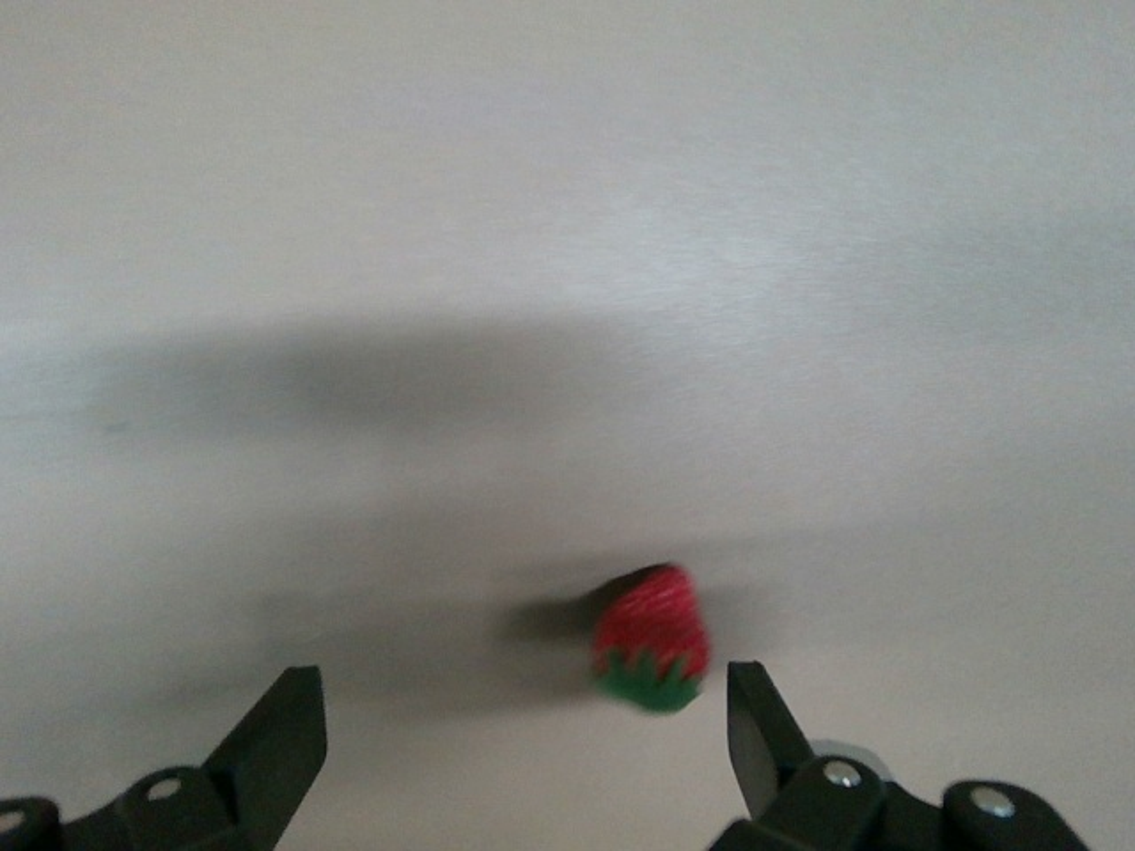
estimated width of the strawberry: 3 centimetres
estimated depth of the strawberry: 18 centimetres
